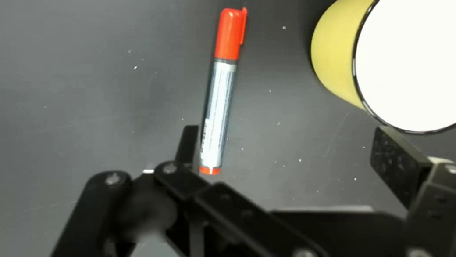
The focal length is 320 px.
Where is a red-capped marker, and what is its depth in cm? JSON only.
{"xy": [233, 16], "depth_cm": 23.9}
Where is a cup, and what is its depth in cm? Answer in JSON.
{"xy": [410, 36], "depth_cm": 18.1}
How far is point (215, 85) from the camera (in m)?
0.251
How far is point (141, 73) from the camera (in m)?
0.252
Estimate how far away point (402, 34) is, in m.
0.180
